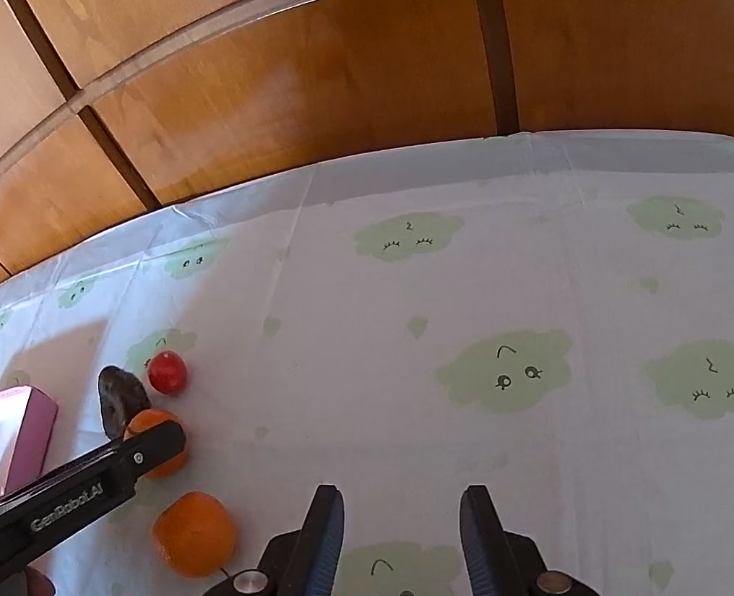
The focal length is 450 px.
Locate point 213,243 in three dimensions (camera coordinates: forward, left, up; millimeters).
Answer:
(358, 129, 49)

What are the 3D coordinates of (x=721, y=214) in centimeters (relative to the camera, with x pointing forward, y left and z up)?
(23.2, -23.9, 7.1)

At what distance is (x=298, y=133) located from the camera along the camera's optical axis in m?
0.392

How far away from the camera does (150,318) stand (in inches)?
12.82

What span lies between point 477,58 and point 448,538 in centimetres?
33.8

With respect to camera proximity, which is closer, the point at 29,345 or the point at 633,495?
the point at 633,495

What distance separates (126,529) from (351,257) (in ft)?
0.736

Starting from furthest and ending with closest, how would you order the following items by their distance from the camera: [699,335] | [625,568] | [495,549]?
[699,335] > [625,568] > [495,549]

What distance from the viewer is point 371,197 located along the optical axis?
0.330 metres

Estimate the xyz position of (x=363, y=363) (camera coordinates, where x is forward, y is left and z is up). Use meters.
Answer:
(0.237, 0.002, -0.035)

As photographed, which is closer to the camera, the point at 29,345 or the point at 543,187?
the point at 543,187

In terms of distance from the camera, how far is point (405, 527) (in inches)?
6.84

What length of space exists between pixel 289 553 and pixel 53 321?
1.451 feet

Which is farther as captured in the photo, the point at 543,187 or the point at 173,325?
the point at 173,325

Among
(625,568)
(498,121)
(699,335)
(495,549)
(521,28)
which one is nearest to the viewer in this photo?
(495,549)

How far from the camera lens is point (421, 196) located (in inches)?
12.37

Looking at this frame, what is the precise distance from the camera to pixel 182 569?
0.538ft

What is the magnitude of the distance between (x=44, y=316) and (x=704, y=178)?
638 millimetres

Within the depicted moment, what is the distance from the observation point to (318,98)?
363 millimetres

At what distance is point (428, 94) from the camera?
13.69 inches

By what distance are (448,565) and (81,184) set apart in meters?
0.543

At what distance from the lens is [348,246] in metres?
0.301

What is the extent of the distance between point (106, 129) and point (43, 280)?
0.215 m
